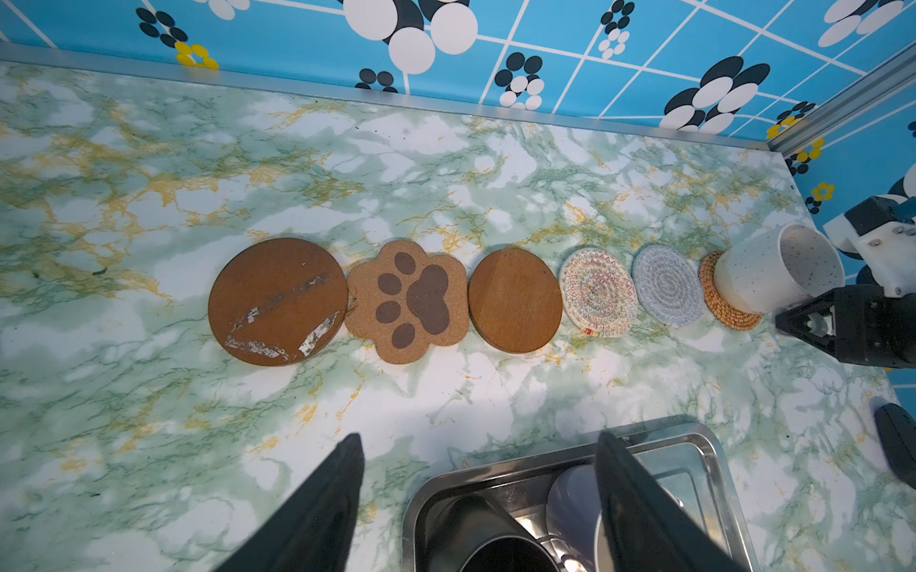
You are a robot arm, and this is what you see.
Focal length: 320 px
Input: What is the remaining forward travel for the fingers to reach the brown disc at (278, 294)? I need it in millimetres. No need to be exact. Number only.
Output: 189
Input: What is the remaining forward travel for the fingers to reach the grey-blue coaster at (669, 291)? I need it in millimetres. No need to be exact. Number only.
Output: 298
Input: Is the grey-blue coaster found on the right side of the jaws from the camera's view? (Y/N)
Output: Y
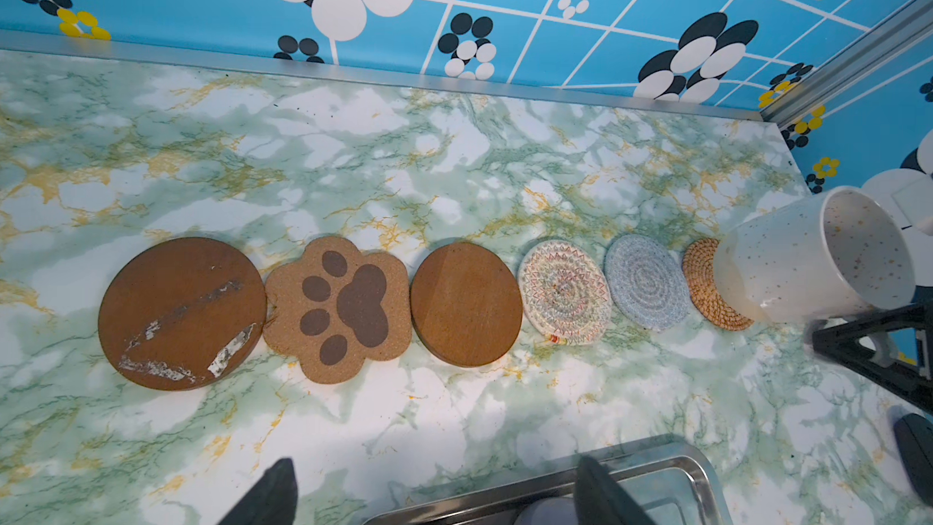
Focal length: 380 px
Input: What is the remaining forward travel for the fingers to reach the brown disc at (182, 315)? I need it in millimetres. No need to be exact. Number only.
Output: 179
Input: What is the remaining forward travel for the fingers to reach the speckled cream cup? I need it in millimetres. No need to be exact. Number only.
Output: 179
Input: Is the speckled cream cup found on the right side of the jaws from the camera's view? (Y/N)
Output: Y
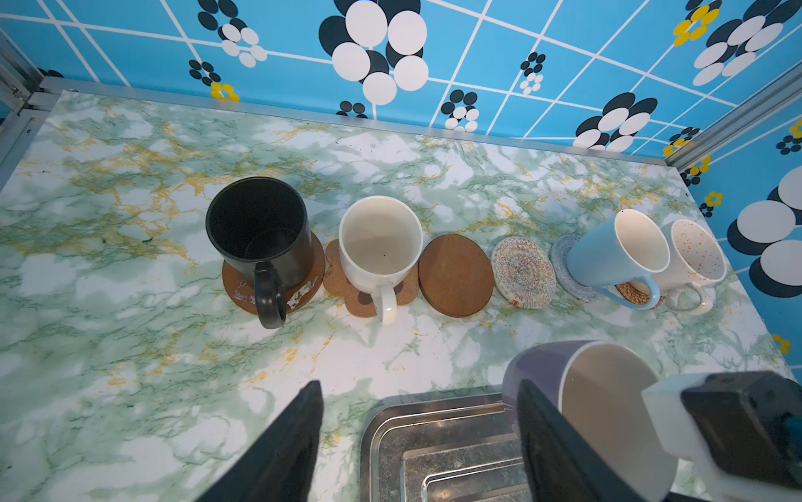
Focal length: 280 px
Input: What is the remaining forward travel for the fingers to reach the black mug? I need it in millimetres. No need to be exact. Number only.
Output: 221
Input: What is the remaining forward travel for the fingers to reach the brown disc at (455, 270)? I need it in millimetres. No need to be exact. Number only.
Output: 265
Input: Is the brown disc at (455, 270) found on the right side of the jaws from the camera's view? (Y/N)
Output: Y
